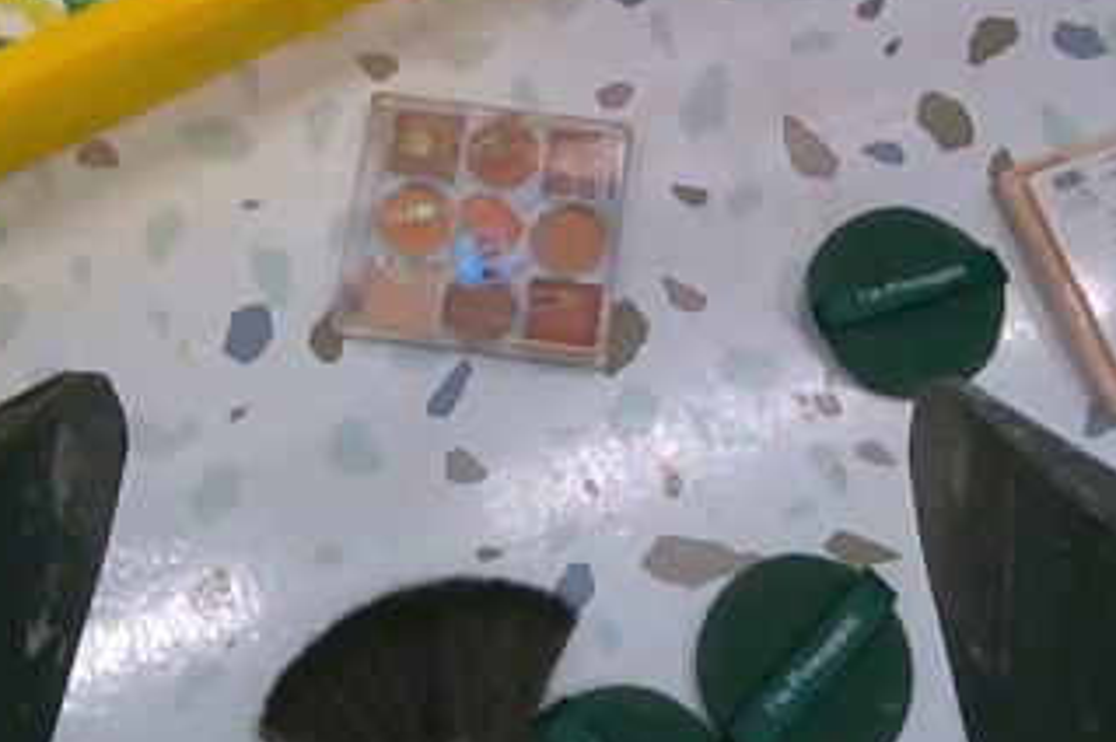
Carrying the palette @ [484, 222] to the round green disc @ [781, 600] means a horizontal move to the right in the frame.
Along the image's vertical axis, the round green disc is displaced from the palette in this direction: down.
